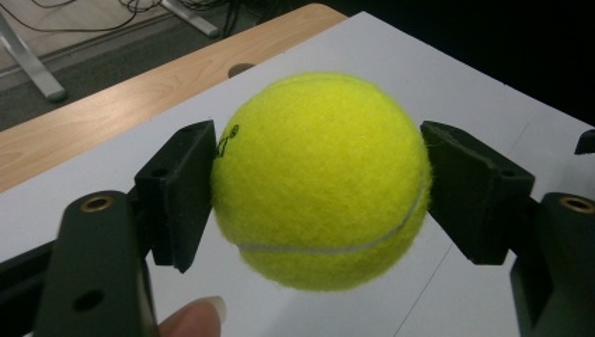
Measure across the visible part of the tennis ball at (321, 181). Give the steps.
Actual span ≈ 6.8 cm
Edge pixels: (212, 181), (430, 181)
Apparent span = 430 - 212 = 218 px
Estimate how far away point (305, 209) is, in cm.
8.1
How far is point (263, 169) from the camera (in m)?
0.084
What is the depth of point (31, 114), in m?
1.138
